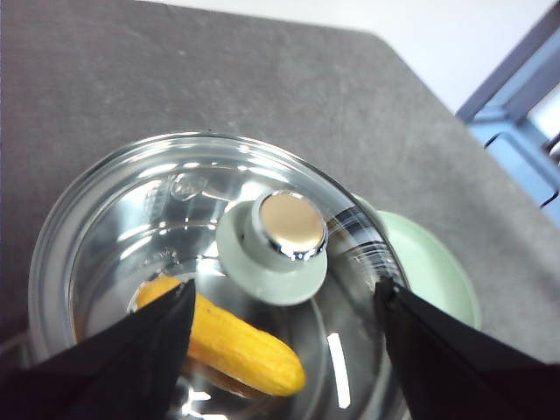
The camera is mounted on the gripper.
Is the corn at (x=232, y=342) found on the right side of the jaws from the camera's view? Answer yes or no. no
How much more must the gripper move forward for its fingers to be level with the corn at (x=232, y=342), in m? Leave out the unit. 0.100
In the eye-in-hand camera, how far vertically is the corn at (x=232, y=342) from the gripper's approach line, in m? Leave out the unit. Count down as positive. 0.101
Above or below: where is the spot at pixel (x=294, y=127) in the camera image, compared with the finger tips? above
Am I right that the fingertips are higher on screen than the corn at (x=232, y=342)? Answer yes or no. yes
